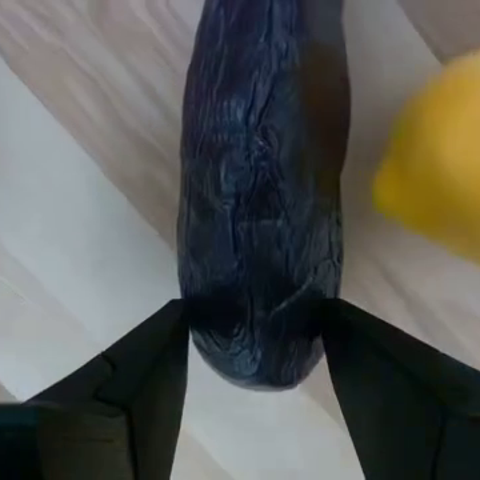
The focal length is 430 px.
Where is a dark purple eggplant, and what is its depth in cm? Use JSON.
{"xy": [267, 87], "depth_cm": 8.3}
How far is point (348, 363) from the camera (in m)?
0.089
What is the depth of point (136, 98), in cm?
12.1
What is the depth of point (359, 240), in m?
0.127
